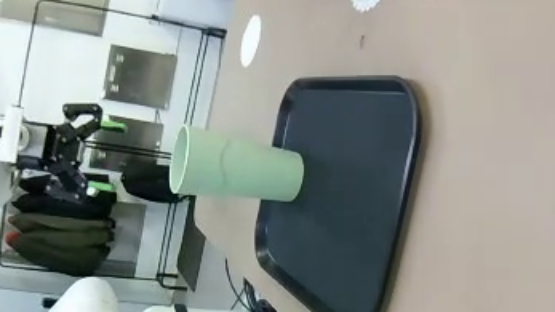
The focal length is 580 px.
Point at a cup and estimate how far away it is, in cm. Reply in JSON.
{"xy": [216, 164], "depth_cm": 68.4}
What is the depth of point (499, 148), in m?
0.41
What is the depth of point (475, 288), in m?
0.42
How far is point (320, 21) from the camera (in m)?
0.74
